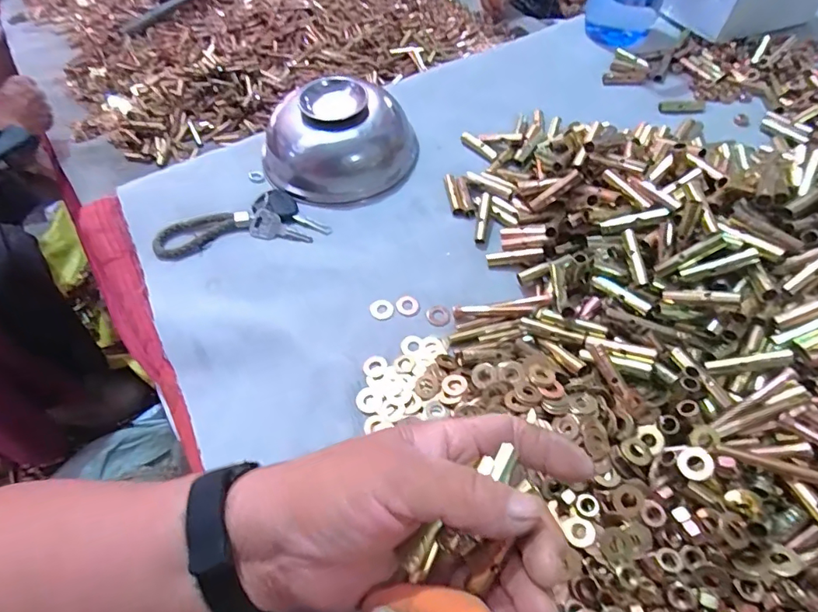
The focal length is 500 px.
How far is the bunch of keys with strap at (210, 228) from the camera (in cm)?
41.0
